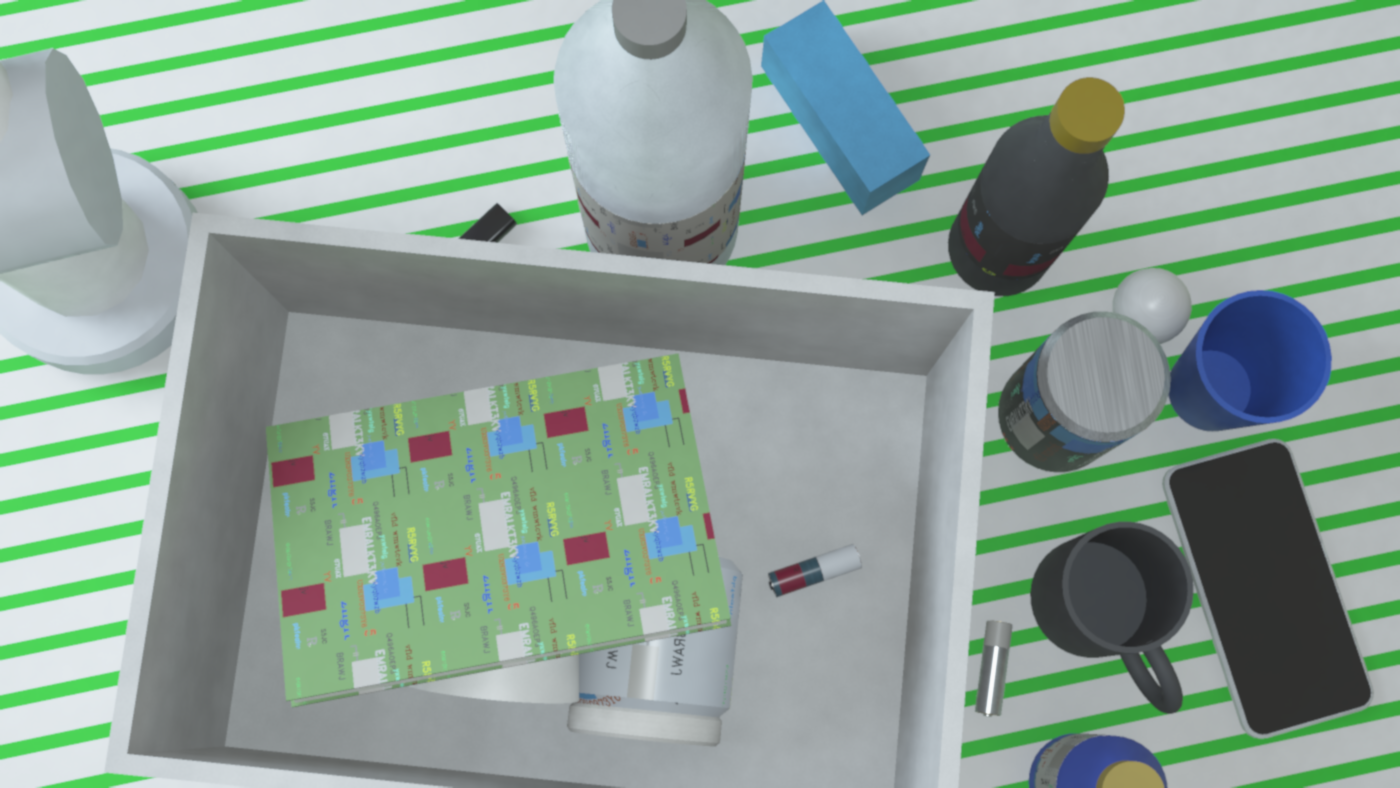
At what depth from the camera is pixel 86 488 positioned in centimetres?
97.2

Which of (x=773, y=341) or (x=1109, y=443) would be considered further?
(x=773, y=341)

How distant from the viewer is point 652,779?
94.2 cm

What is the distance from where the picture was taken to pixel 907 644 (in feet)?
3.103

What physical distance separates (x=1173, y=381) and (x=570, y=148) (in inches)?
14.78

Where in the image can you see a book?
[490,530]

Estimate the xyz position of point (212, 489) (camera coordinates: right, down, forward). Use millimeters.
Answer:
(-244, 48, 872)

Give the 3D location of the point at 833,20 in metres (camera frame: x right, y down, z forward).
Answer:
(0.075, -0.209, 0.974)

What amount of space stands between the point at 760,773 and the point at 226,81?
50.0 centimetres

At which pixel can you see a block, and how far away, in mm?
[843,107], 965 mm

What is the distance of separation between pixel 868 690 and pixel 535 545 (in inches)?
9.21

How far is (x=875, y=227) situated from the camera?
1.001 m

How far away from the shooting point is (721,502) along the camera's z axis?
3.180ft

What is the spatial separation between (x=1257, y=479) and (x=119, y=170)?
2.147ft

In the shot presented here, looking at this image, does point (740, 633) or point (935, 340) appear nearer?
point (935, 340)

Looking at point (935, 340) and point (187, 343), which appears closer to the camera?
point (187, 343)

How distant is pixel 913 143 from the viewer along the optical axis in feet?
3.154

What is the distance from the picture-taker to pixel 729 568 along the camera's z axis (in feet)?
2.939

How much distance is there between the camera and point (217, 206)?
1.001 meters
